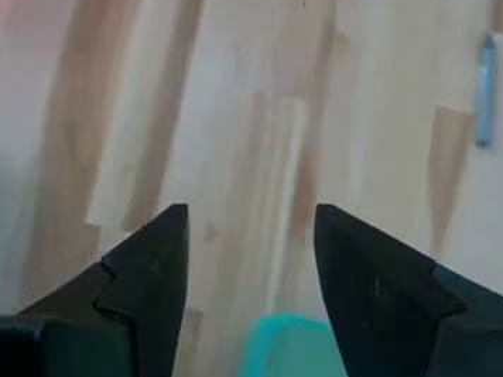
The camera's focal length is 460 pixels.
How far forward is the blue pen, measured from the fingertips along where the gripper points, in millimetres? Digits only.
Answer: 246
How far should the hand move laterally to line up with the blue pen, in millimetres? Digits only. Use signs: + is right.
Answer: 193
